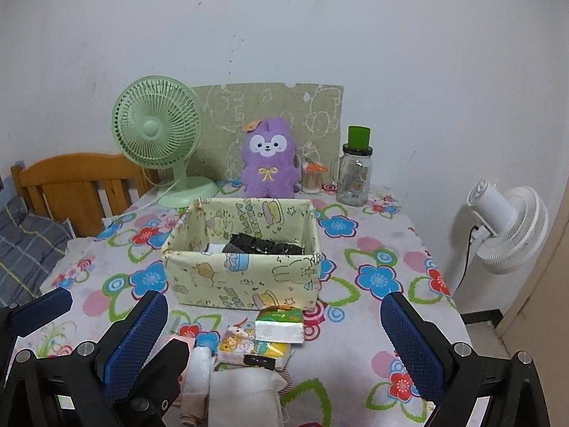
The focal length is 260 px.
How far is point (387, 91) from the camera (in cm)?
58.9
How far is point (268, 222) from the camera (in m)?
0.432
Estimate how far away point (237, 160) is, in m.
0.740
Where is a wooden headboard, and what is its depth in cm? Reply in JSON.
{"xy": [79, 184], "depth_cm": 79.4}
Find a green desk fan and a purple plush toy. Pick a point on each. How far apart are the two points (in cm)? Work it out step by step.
Green desk fan: pixel (160, 134), depth: about 48.7 cm
Purple plush toy: pixel (269, 165), depth: about 60.7 cm
Offset across the image: about 23.4 cm
Depth offset = 60.7 - 48.7 = 12.0 cm
Straight-line distance = sqrt(offset across the image^2 + depth offset^2) = sqrt(23.4^2 + 12.0^2) = 26.3 cm
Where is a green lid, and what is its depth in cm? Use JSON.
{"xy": [359, 137], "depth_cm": 54.2}
